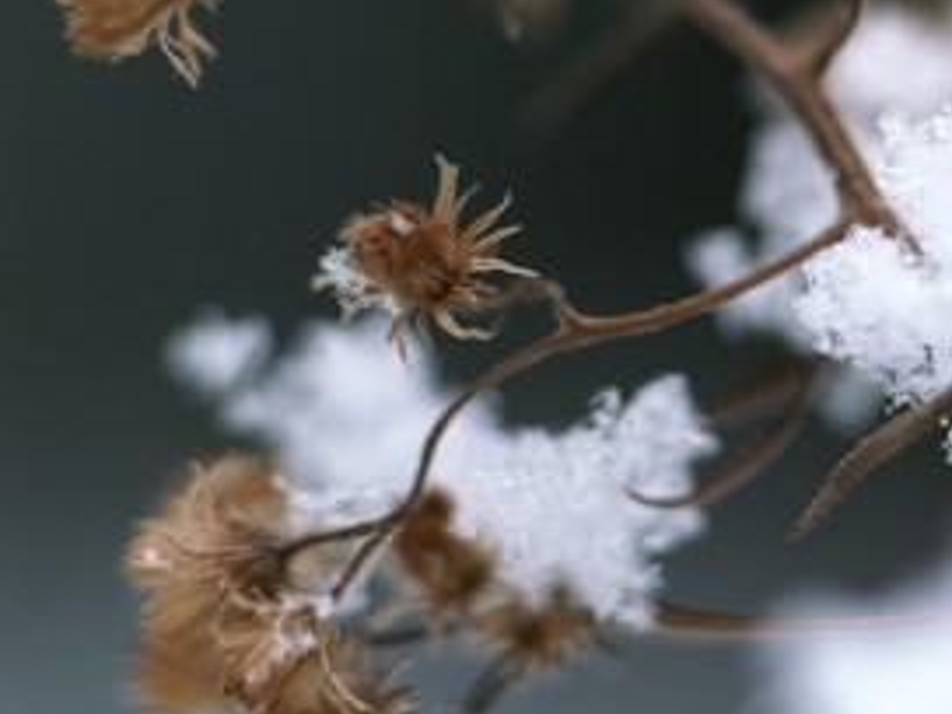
How much distance separates the camera from the dried plant stem at <533, 358>?
1) 16.8 cm
2) 26.9 cm
1
